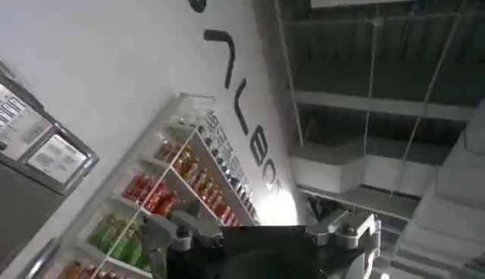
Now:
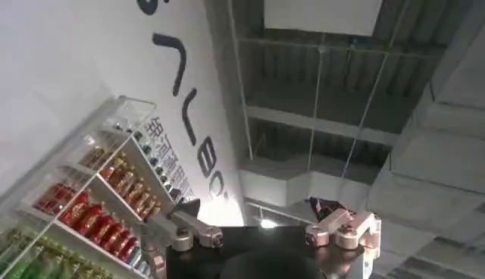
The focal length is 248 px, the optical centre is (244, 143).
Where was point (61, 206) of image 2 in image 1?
[144, 195]
